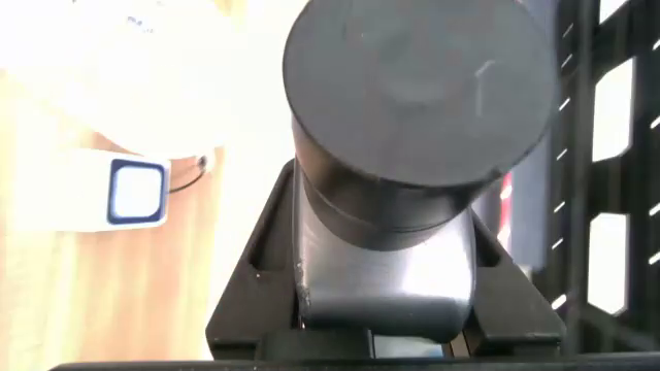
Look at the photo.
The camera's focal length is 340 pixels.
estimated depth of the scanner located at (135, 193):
43.3 centimeters
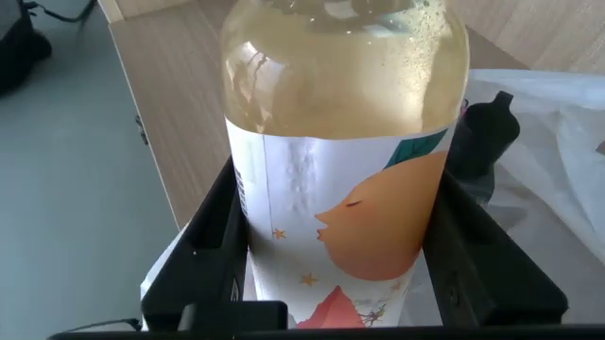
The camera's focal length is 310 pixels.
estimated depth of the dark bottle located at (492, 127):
16.7 centimeters
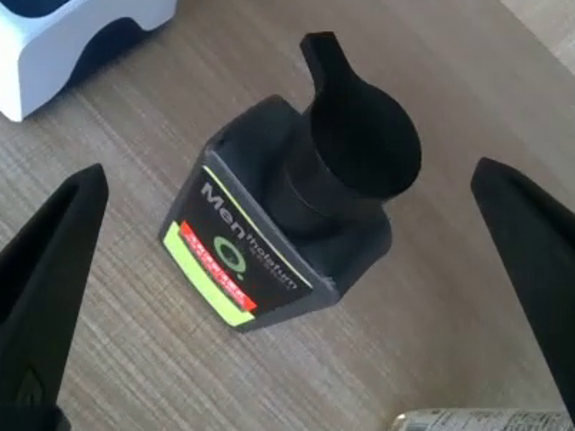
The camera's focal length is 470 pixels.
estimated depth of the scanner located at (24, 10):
16.6 centimeters
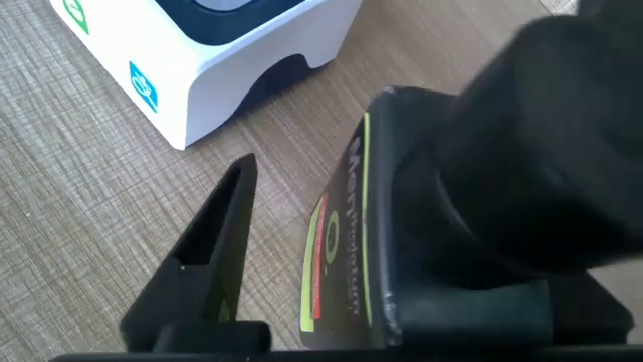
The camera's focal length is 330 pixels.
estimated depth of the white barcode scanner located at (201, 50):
10.8 centimeters
